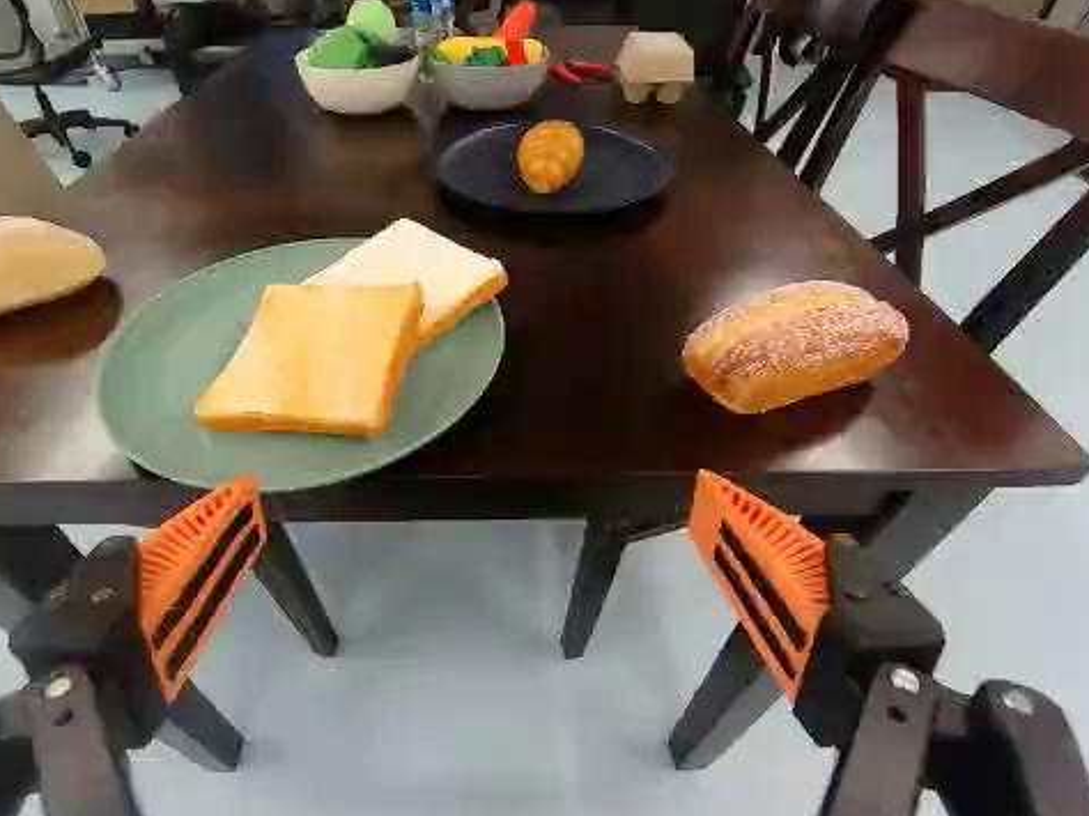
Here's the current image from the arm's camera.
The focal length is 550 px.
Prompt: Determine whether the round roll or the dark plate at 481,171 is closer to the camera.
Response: The round roll

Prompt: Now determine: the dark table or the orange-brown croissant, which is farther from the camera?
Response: The orange-brown croissant

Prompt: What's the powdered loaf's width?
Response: ~65 millimetres

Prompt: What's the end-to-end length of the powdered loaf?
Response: ~127 millimetres

